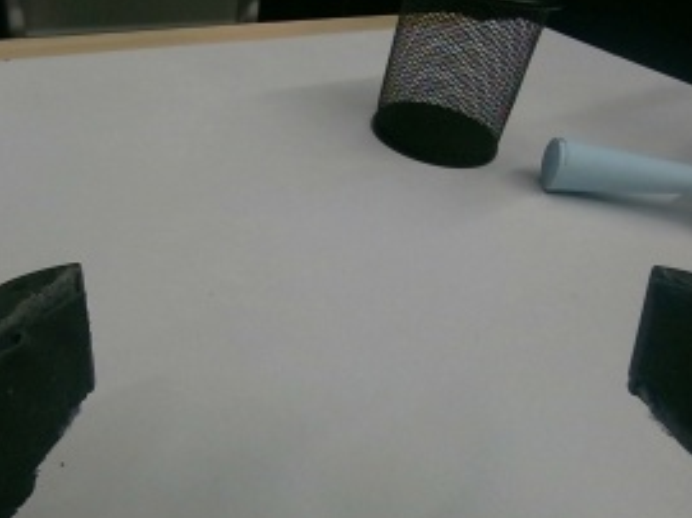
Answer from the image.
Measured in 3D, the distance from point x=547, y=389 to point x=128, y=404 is 14.9 cm.
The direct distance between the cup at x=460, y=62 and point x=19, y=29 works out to 149.7 cm.
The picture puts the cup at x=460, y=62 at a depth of 30.3 cm.
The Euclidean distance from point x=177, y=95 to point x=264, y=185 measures 11.1 cm.
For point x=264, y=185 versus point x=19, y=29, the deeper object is point x=19, y=29.
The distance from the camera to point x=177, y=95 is 34.6 cm.
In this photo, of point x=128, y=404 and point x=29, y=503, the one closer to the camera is point x=29, y=503.
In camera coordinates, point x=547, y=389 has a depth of 21.3 cm.
